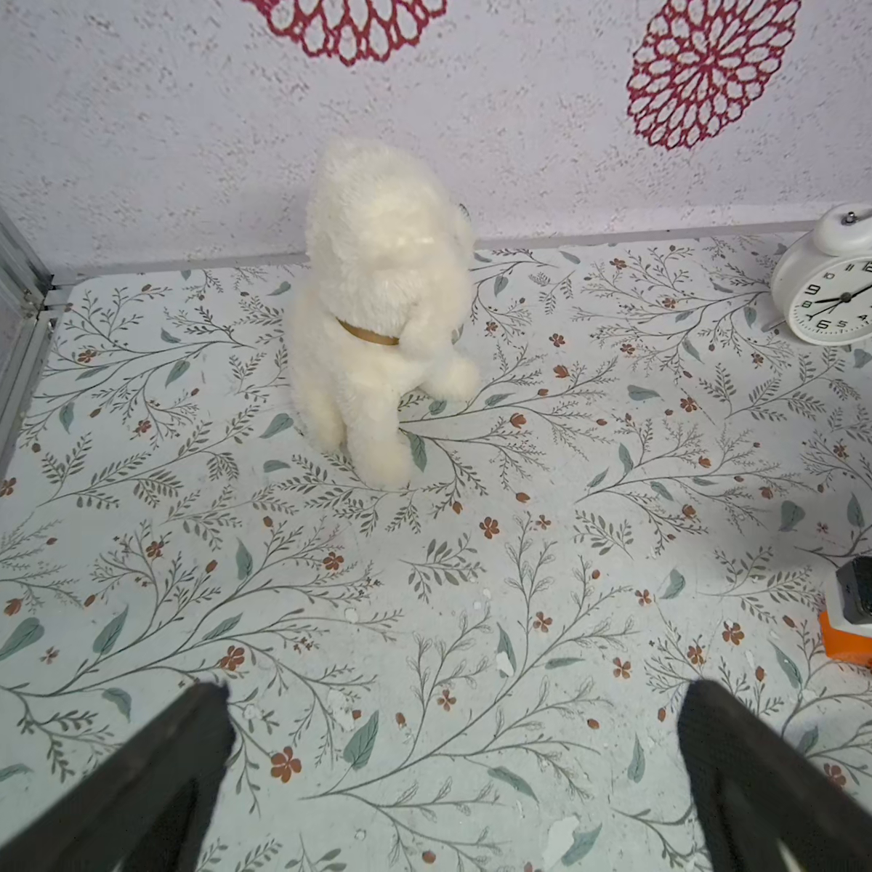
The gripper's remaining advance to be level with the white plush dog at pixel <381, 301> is 23.2 centimeters.
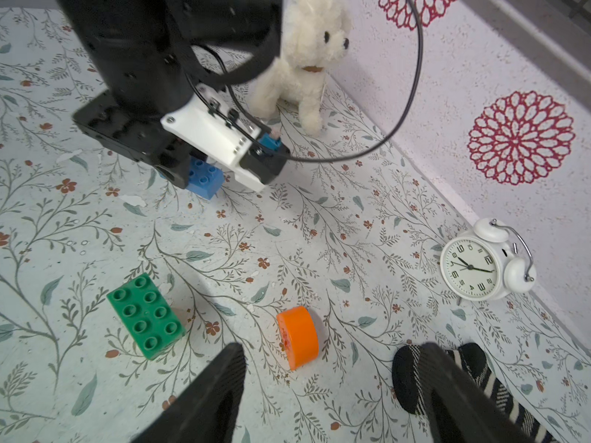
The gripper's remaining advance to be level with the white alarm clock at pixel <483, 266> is 26.6 centimeters.
